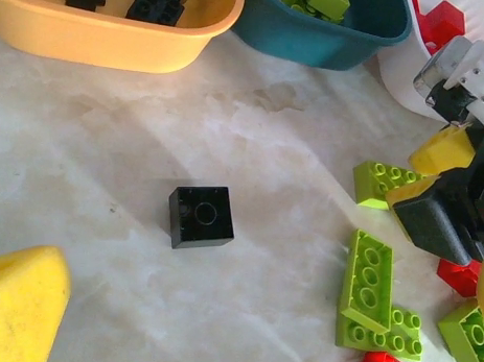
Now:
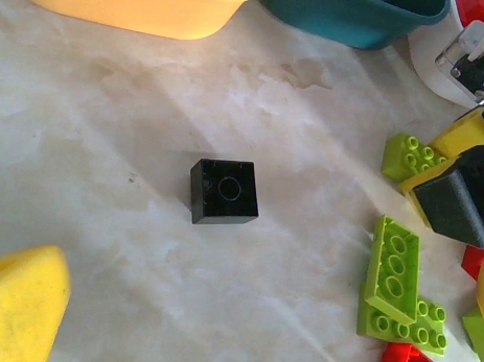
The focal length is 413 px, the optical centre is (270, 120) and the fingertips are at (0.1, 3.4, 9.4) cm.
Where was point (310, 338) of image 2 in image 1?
[291, 352]
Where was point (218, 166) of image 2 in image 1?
[194, 192]
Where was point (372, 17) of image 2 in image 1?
[337, 42]
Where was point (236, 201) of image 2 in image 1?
[212, 225]
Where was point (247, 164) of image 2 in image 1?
[222, 189]
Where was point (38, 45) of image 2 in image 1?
[19, 87]
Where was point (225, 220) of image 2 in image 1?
[203, 243]
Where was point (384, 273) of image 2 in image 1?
[358, 285]
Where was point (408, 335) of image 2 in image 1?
[384, 343]
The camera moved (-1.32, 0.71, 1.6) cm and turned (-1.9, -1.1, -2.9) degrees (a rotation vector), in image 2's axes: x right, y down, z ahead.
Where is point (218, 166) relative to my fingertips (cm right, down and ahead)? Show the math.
Match in image 1: (194, 192)
Lens distortion: small
Corrected for the turn = (194, 192) rotated by (1.9, 1.1, 2.9) degrees = (199, 174)
Shift in x = 199 - 218 = -19 px
Pixels from centre = 199 - 270 = -71 px
Depth = (focal length * move right - pixels from centre * move ahead) / shift = (413 * (-1.32) - (-71) * 1.6) / (-19) = (-545.16 - (-113.6)) / (-19) = -431.56 / (-19) = 22.7 cm
Right of the camera = (x - centre x) * depth / focal length = (218 - 270) * 22.7 / 413 = -2.9 cm
Down from the camera = (y - centre y) * depth / focal length = (166 - 120) * 22.7 / 413 = 2.5 cm
From the fingertips = (right, down, depth) - fingertips = (-2.9, 2.5, 22.7) - (0.1, 3.4, 9.4) = (-3.0, -0.9, 13.3) cm
Between the fingers? no
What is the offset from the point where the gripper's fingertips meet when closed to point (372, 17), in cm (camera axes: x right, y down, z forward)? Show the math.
Match in image 1: (337, 42)
Lens distortion: small
Corrected for the turn = (337, 42) rotated by (1.9, 1.1, 2.9) degrees = (350, 31)
Shift in x = 350 - 372 = -22 px
Pixels from centre = 350 - 270 = 80 px
Depth = (focal length * move right - pixels from centre * move ahead) / shift = (413 * (-1.32) - 80 * 1.6) / (-22) = (-545.16 - 128) / (-22) = -673.16 / (-22) = 30.6 cm
Right of the camera = (x - centre x) * depth / focal length = (372 - 270) * 30.6 / 413 = 7.6 cm
Down from the camera = (y - centre y) * depth / focal length = (17 - 120) * 30.6 / 413 = -7.6 cm
From the fingertips = (right, down, depth) - fingertips = (7.6, -7.6, 30.6) - (0.1, 3.4, 9.4) = (7.5, -11.0, 21.2) cm
Between the fingers? no
